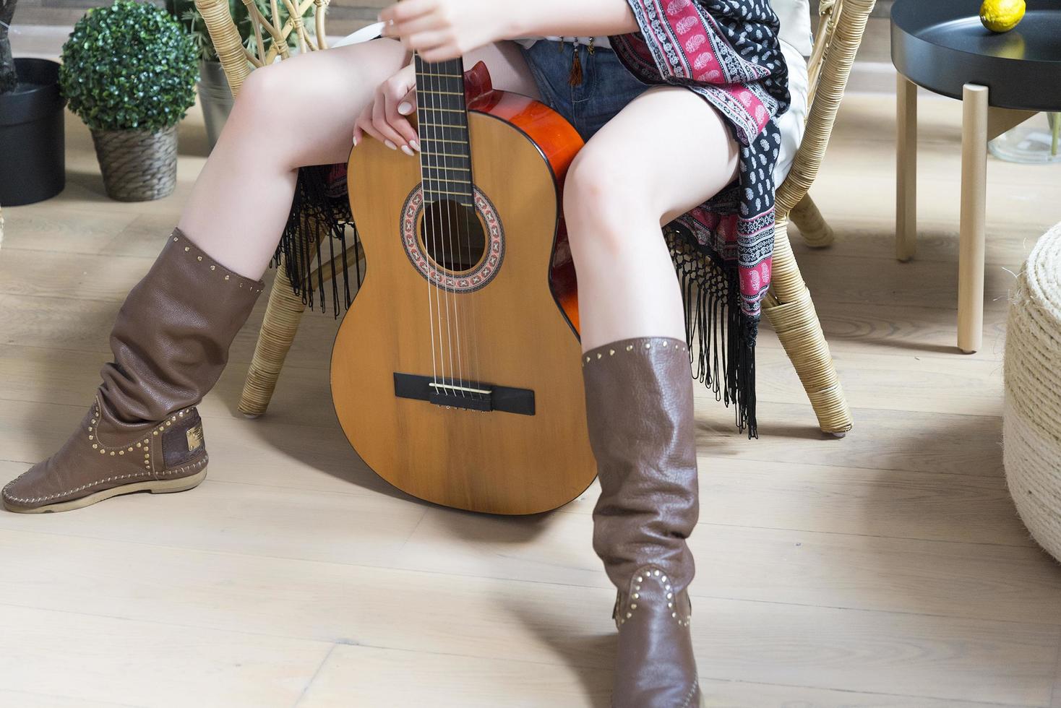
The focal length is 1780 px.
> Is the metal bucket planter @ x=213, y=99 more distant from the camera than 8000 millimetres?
No.
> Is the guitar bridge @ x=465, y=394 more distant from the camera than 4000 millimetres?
No.
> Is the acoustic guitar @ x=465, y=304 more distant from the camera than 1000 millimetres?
Yes.
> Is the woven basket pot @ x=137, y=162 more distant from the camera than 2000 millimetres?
Yes.
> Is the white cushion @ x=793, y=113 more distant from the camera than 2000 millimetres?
Yes.
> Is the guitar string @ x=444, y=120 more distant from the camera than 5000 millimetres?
No.
